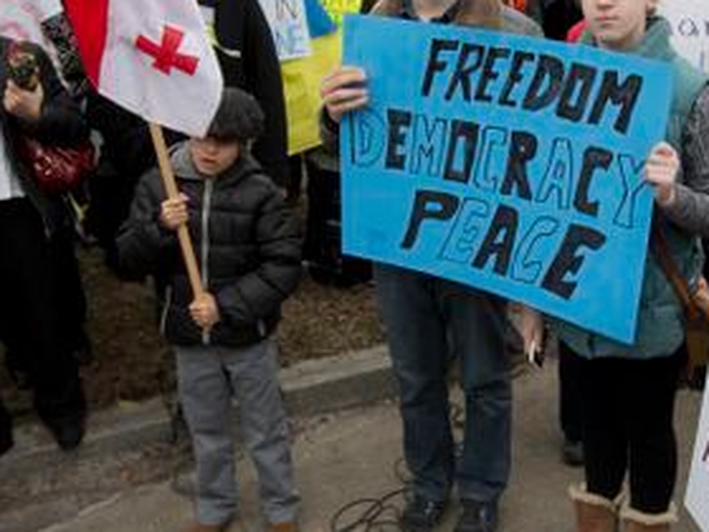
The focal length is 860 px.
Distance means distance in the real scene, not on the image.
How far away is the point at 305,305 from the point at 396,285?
1.99m

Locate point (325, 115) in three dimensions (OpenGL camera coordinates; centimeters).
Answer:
(-9, 52, -293)

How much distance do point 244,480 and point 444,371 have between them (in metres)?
1.09

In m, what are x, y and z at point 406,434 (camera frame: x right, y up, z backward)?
(0.21, -0.63, -3.32)

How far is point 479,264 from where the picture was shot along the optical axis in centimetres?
271

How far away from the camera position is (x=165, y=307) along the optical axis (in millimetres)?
3256

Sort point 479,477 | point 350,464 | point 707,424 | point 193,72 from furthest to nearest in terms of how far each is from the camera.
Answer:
point 350,464, point 479,477, point 193,72, point 707,424

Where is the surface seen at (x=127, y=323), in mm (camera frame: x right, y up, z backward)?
(-1182, -288, -4850)

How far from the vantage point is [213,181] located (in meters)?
3.04

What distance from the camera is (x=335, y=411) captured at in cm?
423

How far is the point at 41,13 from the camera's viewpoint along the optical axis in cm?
432

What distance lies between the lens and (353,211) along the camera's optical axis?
289 cm

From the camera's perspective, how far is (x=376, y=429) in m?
4.06

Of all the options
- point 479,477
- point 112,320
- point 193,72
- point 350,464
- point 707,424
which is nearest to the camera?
point 707,424

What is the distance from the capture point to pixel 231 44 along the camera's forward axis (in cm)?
408

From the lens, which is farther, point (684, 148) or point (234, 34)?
point (234, 34)

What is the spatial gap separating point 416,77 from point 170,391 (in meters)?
2.22

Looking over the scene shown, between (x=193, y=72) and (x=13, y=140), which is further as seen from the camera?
(x=13, y=140)

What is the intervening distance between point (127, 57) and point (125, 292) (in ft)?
8.90

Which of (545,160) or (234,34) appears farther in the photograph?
(234,34)

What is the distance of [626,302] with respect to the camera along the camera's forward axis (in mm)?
2387

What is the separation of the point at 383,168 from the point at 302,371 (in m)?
1.75

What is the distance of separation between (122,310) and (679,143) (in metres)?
3.49
